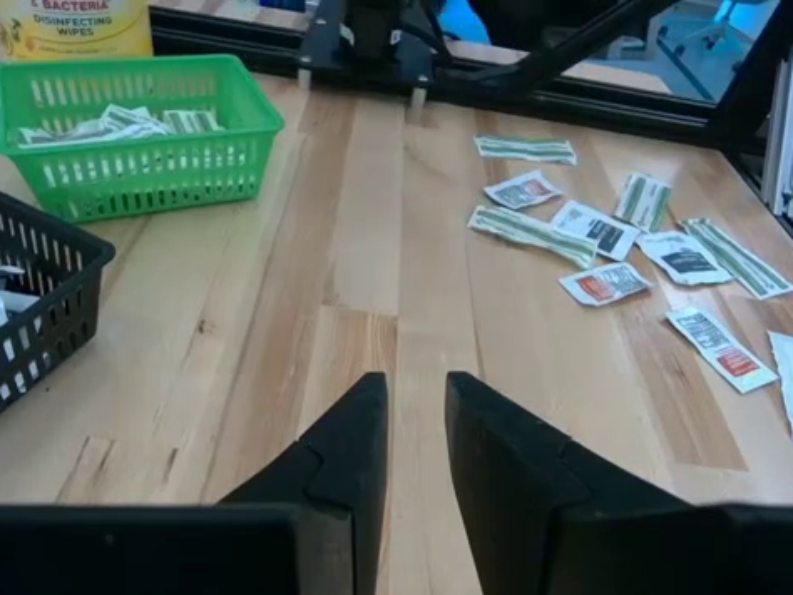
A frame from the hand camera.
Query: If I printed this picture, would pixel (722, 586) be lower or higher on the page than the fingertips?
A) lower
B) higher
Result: A)
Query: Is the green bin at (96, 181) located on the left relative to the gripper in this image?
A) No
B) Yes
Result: B)
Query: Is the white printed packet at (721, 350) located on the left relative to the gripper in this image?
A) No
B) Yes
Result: A)
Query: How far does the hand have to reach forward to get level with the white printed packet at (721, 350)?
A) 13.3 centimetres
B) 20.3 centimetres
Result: B)
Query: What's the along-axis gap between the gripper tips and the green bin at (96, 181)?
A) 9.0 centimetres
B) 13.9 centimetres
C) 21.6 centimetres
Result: C)
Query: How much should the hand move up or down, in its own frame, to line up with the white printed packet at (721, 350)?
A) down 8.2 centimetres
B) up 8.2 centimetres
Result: A)
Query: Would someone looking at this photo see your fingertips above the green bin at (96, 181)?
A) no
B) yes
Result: A)
